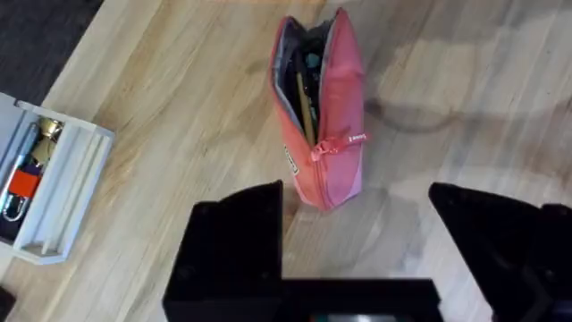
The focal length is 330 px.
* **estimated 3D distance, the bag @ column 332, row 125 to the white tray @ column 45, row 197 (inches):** 14.7
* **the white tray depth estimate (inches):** 16.4
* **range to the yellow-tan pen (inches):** 15.5
